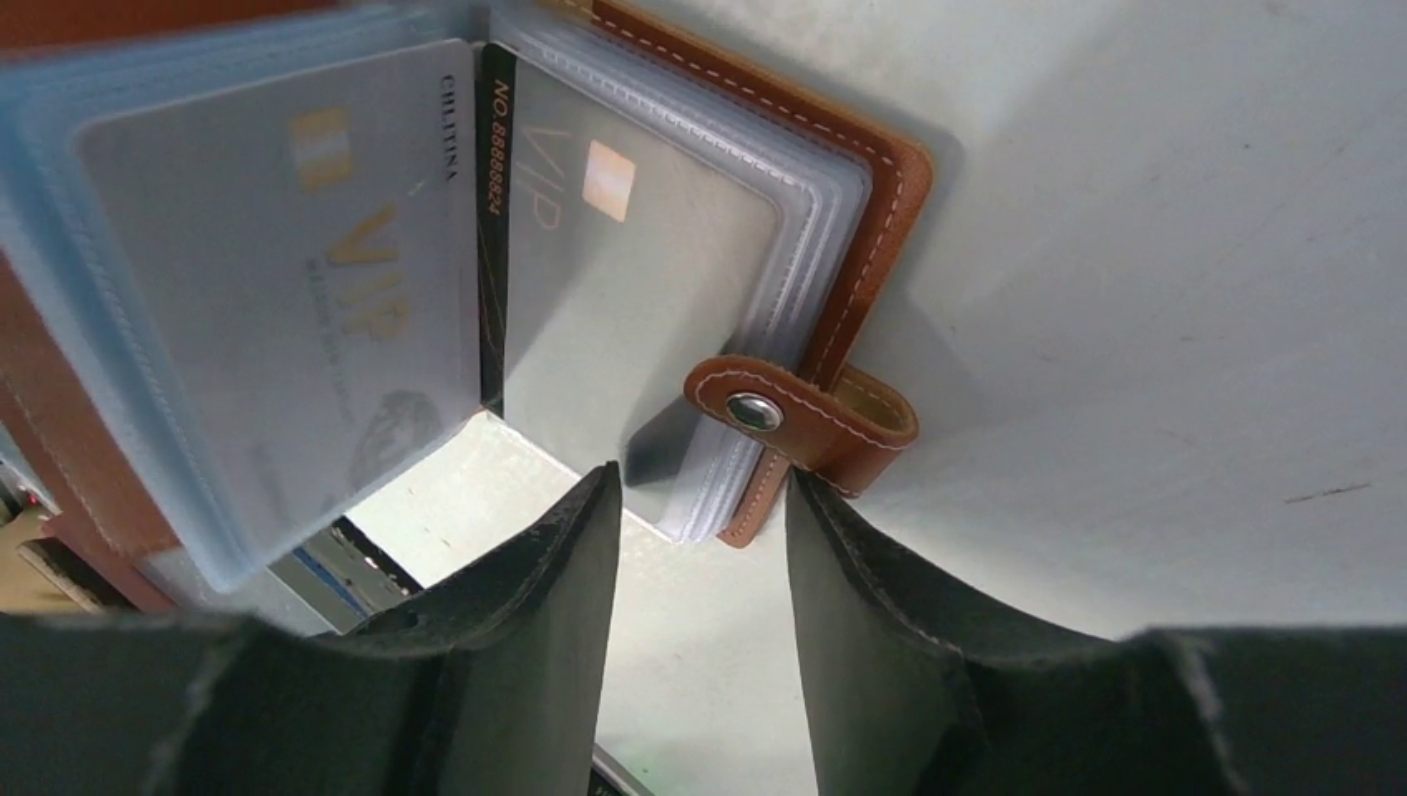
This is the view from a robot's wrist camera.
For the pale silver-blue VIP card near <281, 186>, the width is 0.06 m.
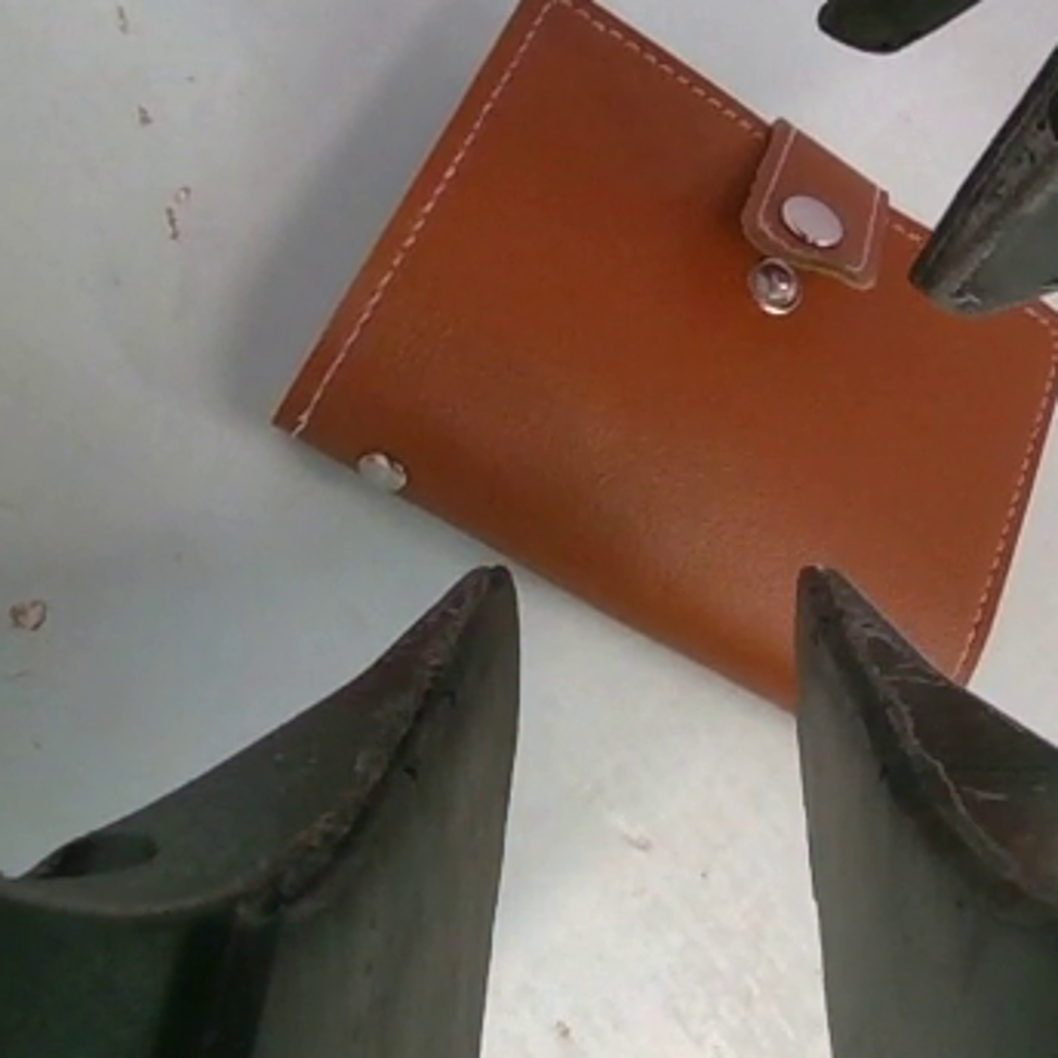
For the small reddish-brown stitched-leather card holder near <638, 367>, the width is 0.10 m.
